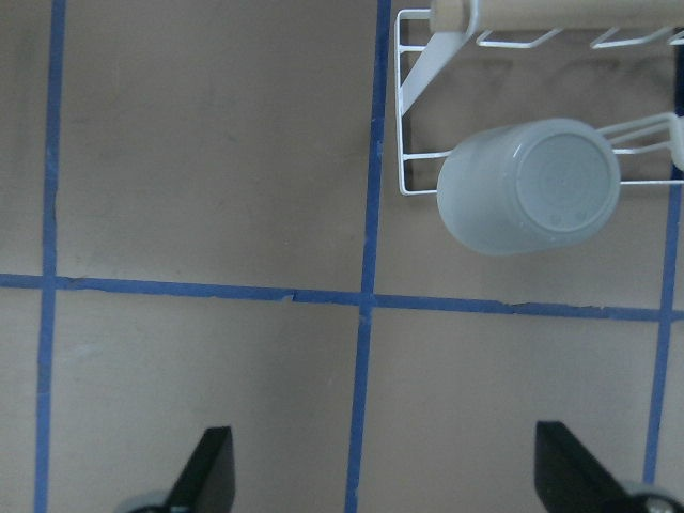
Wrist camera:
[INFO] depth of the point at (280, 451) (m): 0.386
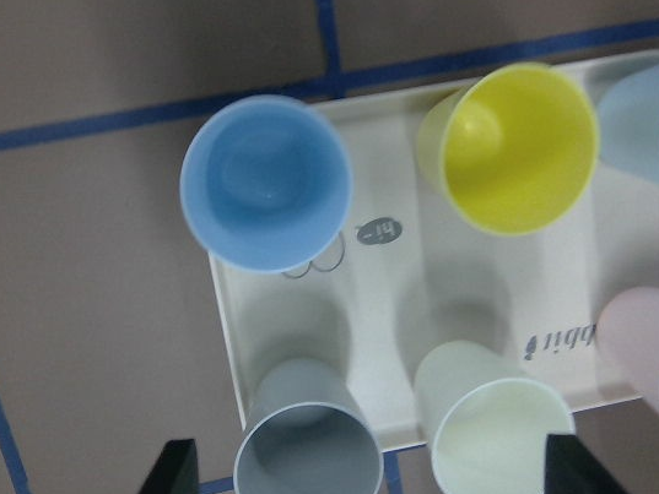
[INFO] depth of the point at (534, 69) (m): 0.287
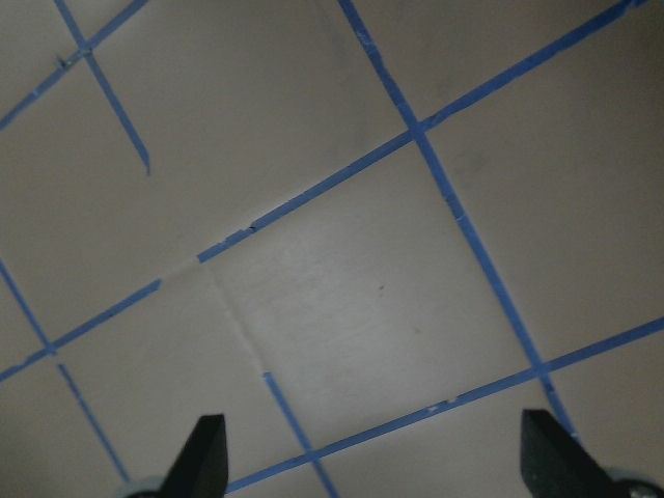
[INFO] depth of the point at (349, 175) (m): 0.440
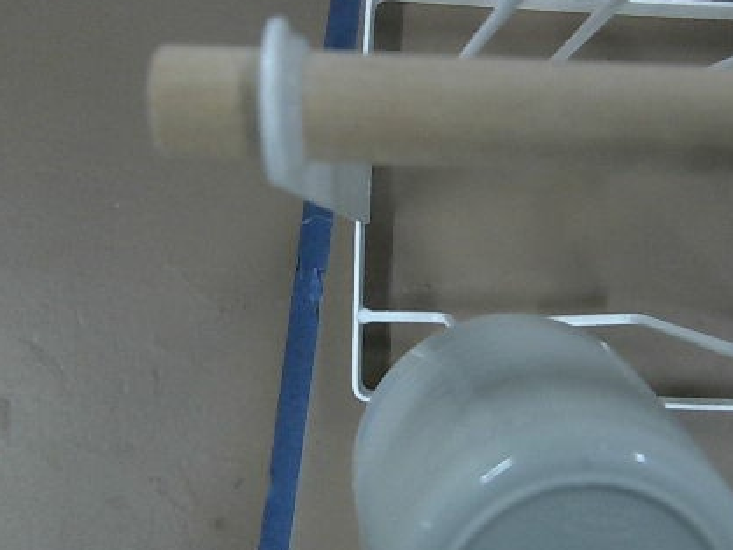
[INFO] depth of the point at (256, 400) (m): 0.274
